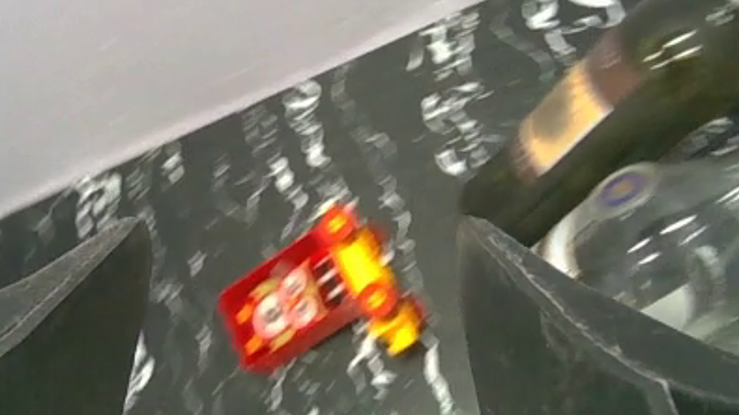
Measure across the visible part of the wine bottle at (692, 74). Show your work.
Actual size: about 7.0 cm
Opposite edges: (643, 3), (720, 113)
Apparent size = sqrt((720 - 643)^2 + (113 - 3)^2) = 134 px
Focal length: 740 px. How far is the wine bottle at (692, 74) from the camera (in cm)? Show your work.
Depth = focal length * actual size / apparent size = 740 * 7.0 / 134 = 38.7 cm
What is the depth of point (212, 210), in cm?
63.5
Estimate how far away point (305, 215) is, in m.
0.602
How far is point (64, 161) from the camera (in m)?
0.693
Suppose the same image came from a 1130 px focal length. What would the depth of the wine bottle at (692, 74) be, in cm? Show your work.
Depth = focal length * actual size / apparent size = 1130 * 7.0 / 134 = 59.0 cm
